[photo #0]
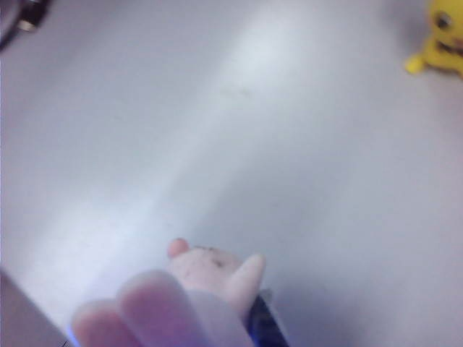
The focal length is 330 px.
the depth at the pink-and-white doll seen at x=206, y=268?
around 9.7 centimetres
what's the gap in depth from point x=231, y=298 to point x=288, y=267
around 5.3 centimetres
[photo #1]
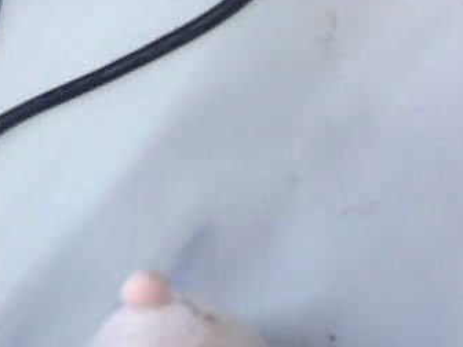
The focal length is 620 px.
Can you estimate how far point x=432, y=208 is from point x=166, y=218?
around 5.3 centimetres
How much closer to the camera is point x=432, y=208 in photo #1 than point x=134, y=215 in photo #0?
5.7 centimetres
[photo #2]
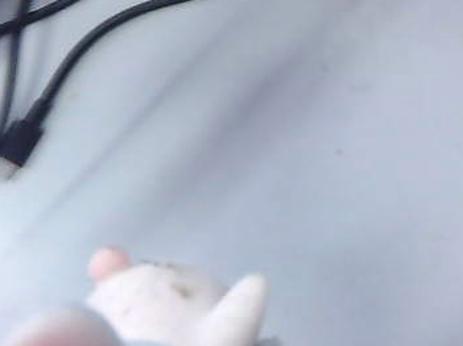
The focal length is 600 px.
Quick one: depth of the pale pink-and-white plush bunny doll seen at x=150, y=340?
around 9.1 centimetres
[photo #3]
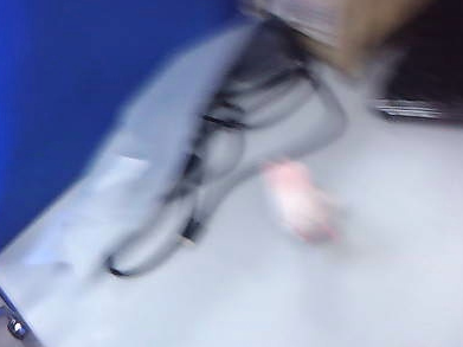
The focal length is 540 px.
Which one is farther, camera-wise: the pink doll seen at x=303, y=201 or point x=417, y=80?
point x=417, y=80
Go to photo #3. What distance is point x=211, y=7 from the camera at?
around 54.9 centimetres
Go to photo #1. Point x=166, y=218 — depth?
around 13.3 centimetres
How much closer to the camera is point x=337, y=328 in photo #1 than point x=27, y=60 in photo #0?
12.7 centimetres
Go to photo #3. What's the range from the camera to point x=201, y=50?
around 52.0 centimetres
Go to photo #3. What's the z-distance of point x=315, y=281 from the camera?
around 35.0 centimetres
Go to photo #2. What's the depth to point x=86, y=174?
around 22.3 centimetres
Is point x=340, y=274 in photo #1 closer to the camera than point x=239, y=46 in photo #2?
yes
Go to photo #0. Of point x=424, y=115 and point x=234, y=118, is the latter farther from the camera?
yes
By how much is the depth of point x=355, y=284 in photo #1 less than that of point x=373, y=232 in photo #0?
2.6 centimetres
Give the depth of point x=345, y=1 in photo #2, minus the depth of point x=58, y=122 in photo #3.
-26.8 centimetres
